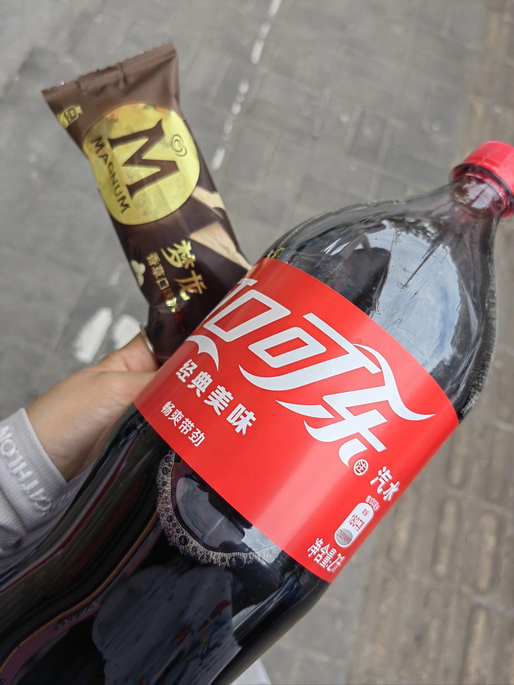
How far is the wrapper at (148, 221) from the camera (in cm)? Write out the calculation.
Edge pixels: (95, 70), (202, 320)
Physical size ≈ 14.1 cm
Size in pixels = √((202 - 95)² + (320 - 70)²) = 272 px
Focal length ≈ 530 px
Depth = focal length × physical size / size in pixels = 530 × 14.1 / 272 = 27.5 cm
